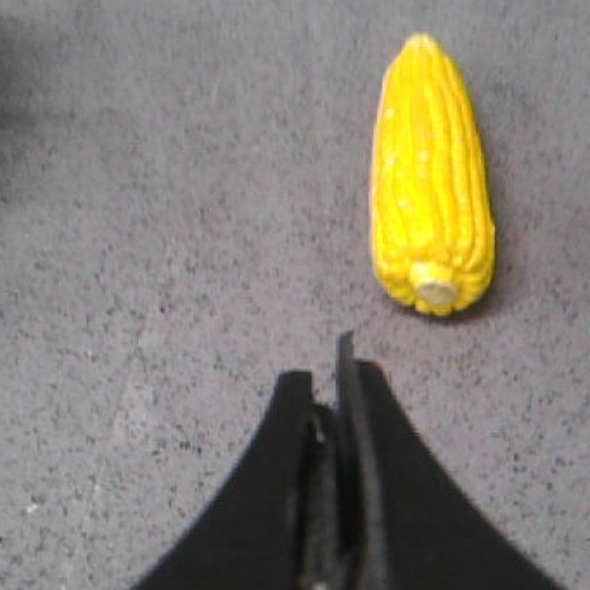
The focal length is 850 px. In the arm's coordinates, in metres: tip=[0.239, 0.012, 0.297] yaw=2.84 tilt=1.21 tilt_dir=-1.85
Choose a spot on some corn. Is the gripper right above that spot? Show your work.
Corn: pixel (431, 206)
Going straight down, the gripper lands: below the image
Error right in the image ≈ 0.034 m
Error up in the image ≈ 0.188 m
Image right, in the arm's axes = (cos(yaw), sin(yaw)) = (cos(2.84), sin(2.84)) = (-0.955, 0.297)
Image up, in the arm's axes = (-sin(yaw), cos(yaw)) = (-0.297, -0.955)
Move = error right × image right + error up × image up = 0.034 × (-0.955, 0.297) + 0.188 × (-0.297, -0.955) = (-0.088, -0.169) m
Goal = tip + move = (0.239, 0.012) + (-0.088, -0.169) = (0.151, -0.157) m
Length of the move = √((-0.088)² + (-0.169)²) = 0.191 m
Lined up (within 0.02 m)? 0.191 ≥ 0.02, so no
